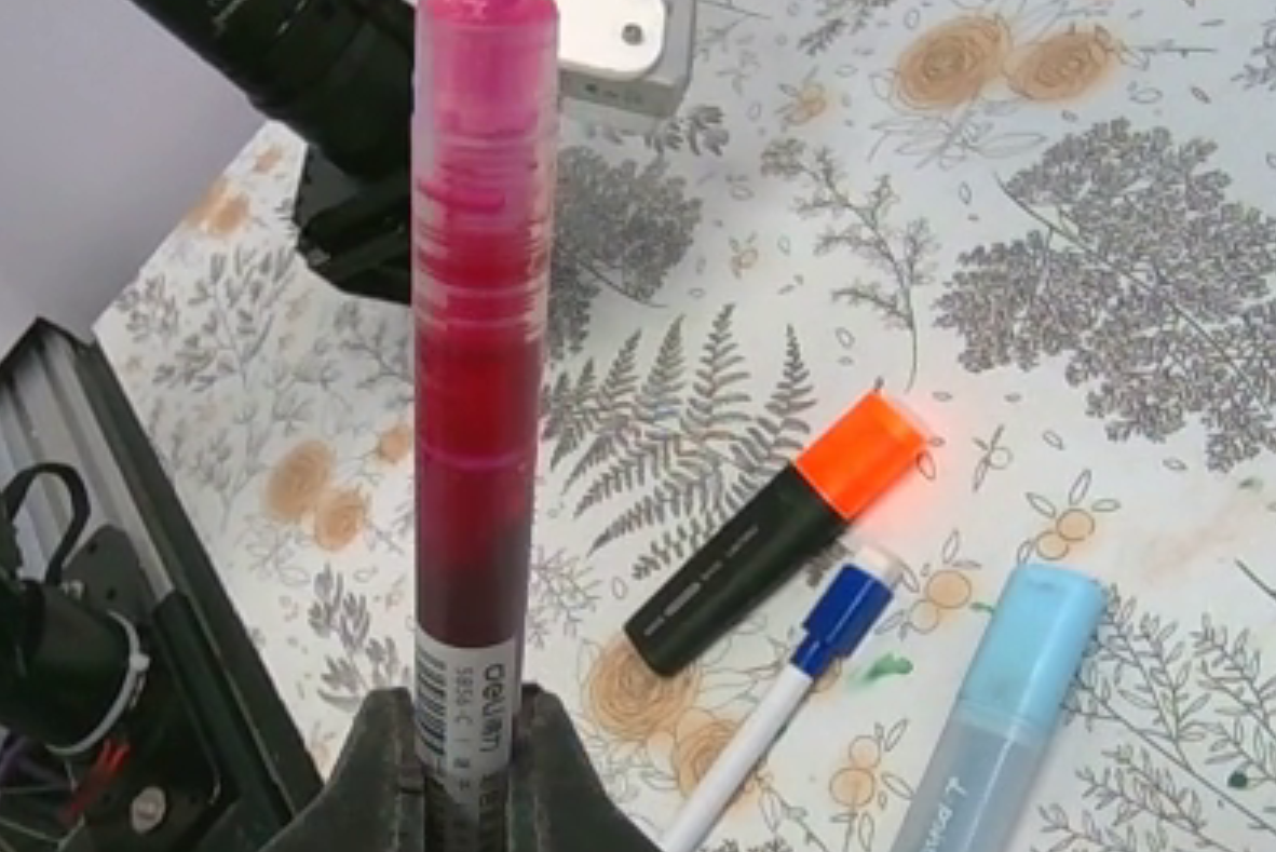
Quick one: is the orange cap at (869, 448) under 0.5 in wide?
No
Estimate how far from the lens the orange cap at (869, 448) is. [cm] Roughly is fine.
Estimated at 37 cm.
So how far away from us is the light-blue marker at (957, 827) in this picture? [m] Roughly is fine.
0.31 m or so.
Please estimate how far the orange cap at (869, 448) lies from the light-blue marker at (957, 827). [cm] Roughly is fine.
roughly 12 cm
